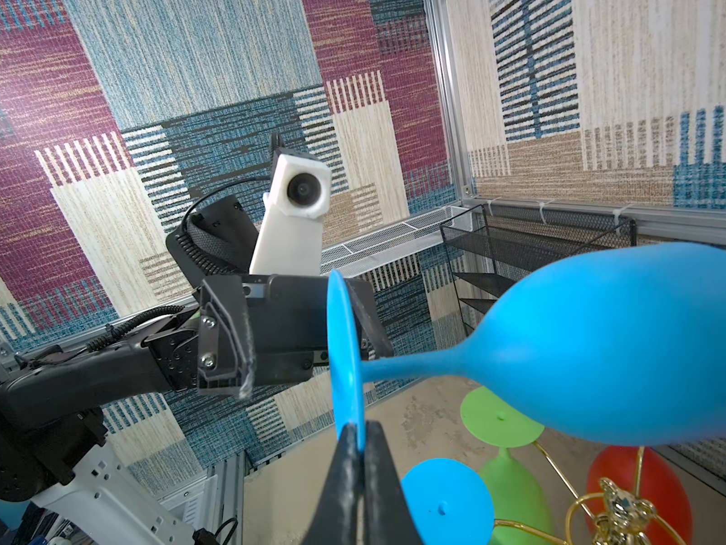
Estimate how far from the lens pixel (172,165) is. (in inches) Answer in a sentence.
Pixel (172,165) has a depth from the camera of 23.3 inches.

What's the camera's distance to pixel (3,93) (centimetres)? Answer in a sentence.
Pixel (3,93) appears at a camera distance of 49.4 centimetres.

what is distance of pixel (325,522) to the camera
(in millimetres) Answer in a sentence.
Seen from the camera, pixel (325,522) lies at a depth of 61 millimetres.

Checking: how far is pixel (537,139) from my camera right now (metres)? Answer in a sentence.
Pixel (537,139) appears at a camera distance of 0.573 metres.

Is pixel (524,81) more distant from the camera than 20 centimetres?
yes

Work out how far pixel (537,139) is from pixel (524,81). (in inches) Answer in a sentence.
Pixel (537,139) and pixel (524,81) sit about 3.9 inches from each other.

